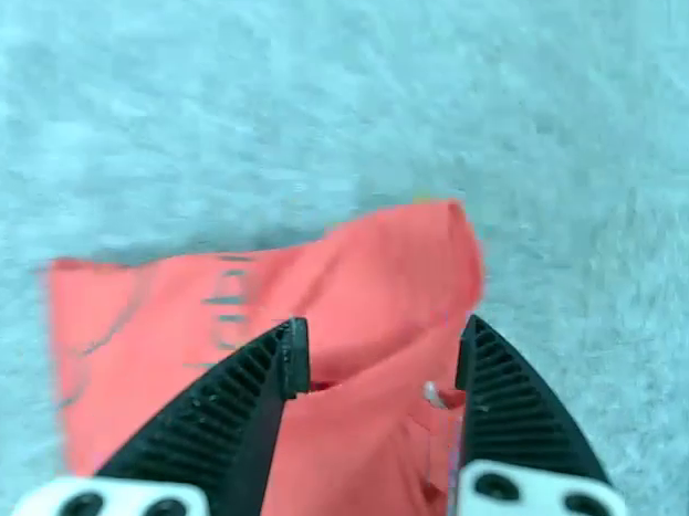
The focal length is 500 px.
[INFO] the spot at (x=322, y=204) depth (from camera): 203 mm
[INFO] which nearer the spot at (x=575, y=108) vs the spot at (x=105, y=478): the spot at (x=105, y=478)
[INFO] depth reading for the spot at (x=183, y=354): 202 mm
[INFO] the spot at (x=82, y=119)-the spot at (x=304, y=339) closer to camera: the spot at (x=304, y=339)
